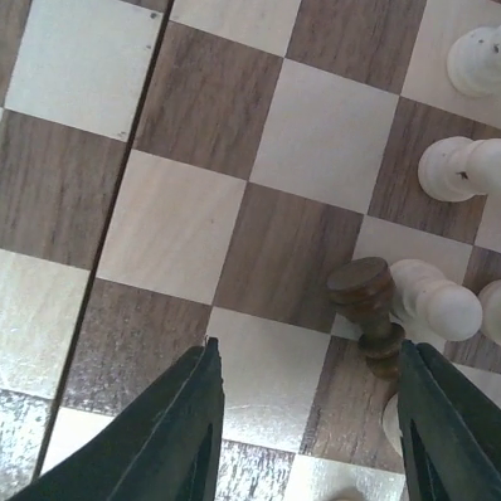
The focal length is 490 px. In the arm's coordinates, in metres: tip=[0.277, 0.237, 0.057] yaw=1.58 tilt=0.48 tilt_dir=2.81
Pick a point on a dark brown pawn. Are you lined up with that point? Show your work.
Dark brown pawn: pixel (359, 286)
Where the gripper would land: (294, 337)
Offset right in the image ≈ 0.013 m
Offset up in the image ≈ 0.015 m
Image right, in the arm's axes = (cos(yaw), sin(yaw)) = (cos(1.58), sin(1.58)) = (-0.009, 1.000)
Image up, in the arm's axes = (-sin(yaw), cos(yaw)) = (-1.000, -0.009)
Move = offset right × image right + offset up × image up = 0.013 × (-0.009, 1.000) + 0.015 × (-1.000, -0.009) = (-0.015, 0.013) m
Goal = tip + move = (0.277, 0.237) + (-0.015, 0.013) = (0.262, 0.250) m
Length of the move = √((-0.015)² + 0.013²) = 0.01985 m
Lined up (within 0.02 m)? 0.01985 < 0.02, so yes
